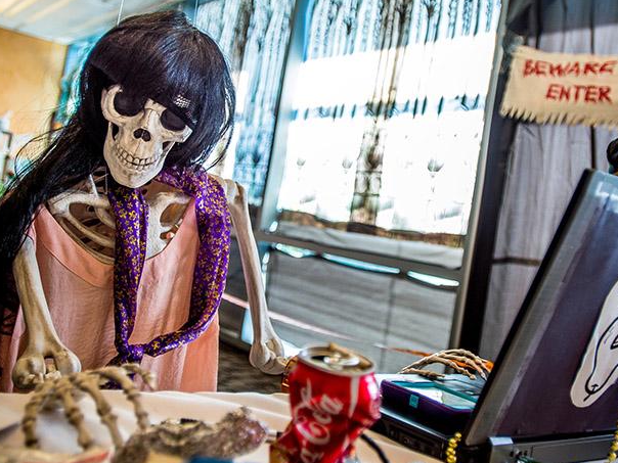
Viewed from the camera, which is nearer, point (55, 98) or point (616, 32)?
point (55, 98)

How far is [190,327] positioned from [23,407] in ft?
1.71

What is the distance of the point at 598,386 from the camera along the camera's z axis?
754mm

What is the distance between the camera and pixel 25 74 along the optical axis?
26.7 feet

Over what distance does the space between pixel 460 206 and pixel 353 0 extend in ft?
5.20

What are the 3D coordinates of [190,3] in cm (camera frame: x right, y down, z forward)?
(-25, -49, 136)

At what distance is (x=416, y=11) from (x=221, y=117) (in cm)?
251

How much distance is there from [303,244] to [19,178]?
2.81 metres

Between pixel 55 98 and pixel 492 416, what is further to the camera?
pixel 55 98

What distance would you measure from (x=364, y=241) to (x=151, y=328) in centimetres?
246

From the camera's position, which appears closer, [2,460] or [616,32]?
[2,460]

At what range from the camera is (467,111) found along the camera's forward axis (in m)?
3.11

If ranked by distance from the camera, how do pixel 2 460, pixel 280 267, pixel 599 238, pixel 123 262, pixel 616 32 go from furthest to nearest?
pixel 280 267 > pixel 616 32 > pixel 123 262 > pixel 599 238 > pixel 2 460

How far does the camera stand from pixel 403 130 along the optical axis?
11.3 feet

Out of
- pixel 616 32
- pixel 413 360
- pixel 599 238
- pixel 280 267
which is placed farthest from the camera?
pixel 280 267

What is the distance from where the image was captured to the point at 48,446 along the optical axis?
1.93 ft

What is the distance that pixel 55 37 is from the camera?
742 cm

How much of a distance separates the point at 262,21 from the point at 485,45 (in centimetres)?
190

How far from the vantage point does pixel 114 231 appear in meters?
1.20

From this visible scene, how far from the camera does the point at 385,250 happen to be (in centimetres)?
350

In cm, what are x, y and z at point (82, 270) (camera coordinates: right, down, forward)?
(-42, 7, 117)

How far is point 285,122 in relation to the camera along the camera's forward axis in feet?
14.0

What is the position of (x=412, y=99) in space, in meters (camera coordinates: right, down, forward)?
(0.57, -0.72, 3.41)
